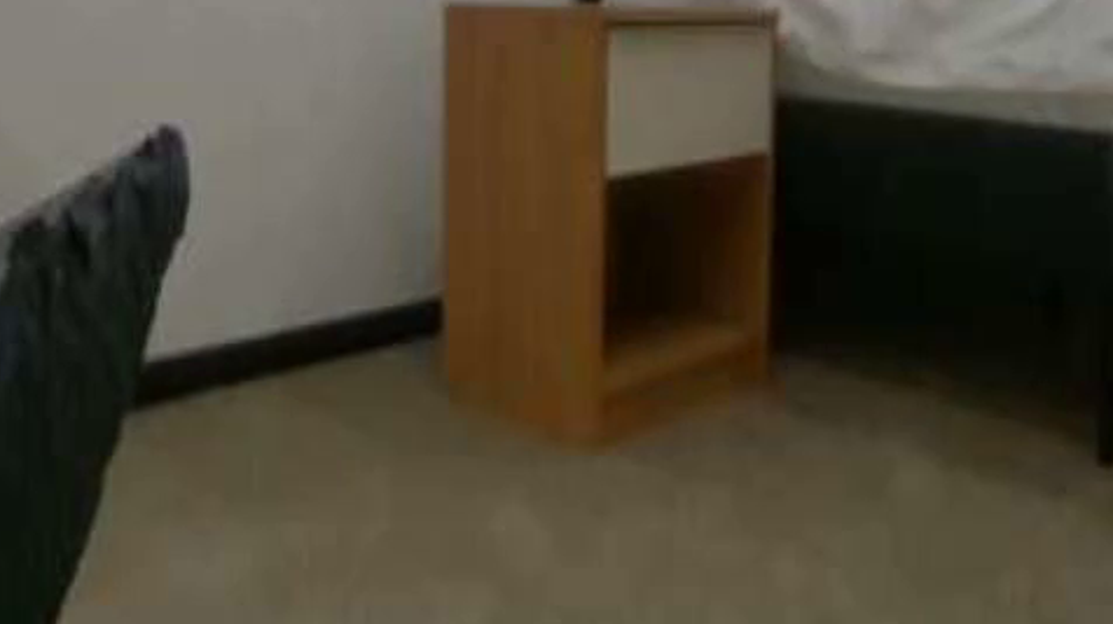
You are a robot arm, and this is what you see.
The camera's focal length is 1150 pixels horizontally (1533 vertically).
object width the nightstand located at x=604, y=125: 0.50m
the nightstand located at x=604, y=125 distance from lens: 1.47m
